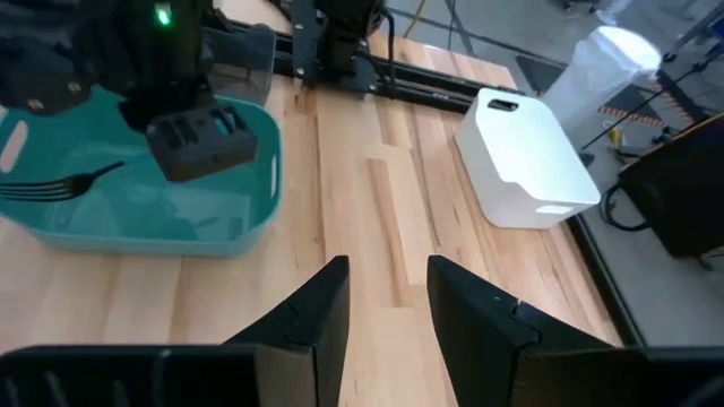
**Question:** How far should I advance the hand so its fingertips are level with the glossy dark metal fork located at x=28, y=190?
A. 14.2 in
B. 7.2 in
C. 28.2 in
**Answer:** B

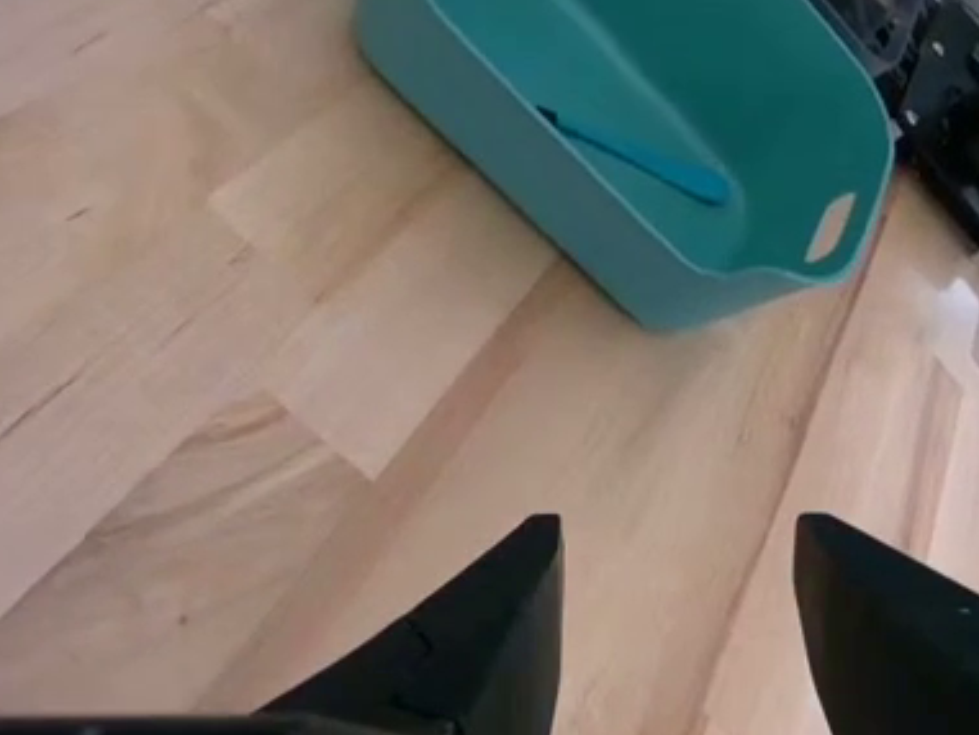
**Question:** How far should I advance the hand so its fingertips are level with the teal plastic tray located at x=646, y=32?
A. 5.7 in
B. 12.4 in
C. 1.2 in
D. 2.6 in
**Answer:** B

